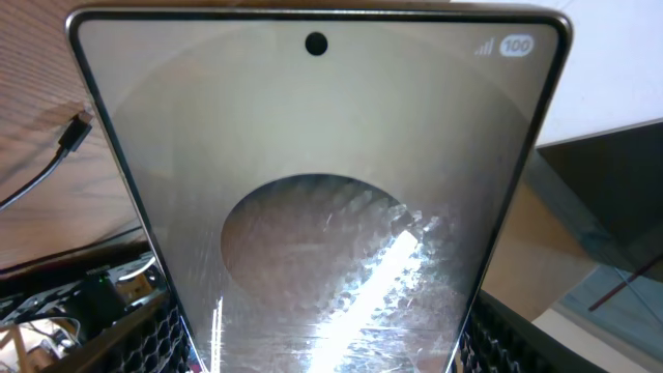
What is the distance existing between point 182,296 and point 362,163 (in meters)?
0.058

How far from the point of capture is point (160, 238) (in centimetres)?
7.6

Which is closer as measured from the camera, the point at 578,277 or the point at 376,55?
the point at 376,55

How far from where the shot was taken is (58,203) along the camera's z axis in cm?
31.2

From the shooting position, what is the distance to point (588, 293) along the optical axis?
9.213ft

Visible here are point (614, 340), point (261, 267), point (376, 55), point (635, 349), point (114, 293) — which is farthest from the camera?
point (614, 340)

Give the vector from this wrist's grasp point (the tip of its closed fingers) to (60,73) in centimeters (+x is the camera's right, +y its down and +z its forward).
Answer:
(-16.4, -10.2, 10.5)

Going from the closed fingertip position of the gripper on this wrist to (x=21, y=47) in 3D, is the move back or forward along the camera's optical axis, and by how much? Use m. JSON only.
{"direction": "forward", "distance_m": 0.077}

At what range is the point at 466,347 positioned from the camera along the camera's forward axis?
0.090 metres

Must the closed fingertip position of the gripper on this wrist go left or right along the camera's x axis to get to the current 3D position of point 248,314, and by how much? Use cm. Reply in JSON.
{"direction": "left", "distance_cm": 2.2}

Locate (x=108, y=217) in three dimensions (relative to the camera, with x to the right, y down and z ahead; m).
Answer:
(-0.278, 0.037, 0.411)

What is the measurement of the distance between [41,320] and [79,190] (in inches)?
9.10

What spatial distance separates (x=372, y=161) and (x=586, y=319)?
3410mm

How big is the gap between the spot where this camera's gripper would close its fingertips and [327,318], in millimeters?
4

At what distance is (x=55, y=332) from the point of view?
43.0cm

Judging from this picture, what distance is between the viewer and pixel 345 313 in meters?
0.091

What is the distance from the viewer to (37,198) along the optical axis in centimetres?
28.4

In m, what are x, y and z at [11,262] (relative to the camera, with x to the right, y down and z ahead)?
(-0.333, 0.078, 0.345)

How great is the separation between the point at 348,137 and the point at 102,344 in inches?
2.46

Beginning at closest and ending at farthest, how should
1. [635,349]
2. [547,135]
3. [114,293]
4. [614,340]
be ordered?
[114,293]
[547,135]
[635,349]
[614,340]

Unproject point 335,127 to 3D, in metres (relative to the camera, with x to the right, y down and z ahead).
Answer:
(0.000, -0.011, 0.063)

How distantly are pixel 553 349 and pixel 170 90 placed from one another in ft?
0.274

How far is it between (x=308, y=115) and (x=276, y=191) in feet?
0.058

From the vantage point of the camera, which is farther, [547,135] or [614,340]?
[614,340]

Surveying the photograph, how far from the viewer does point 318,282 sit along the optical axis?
8.5cm

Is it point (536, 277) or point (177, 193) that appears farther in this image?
point (536, 277)

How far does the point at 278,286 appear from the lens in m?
0.085
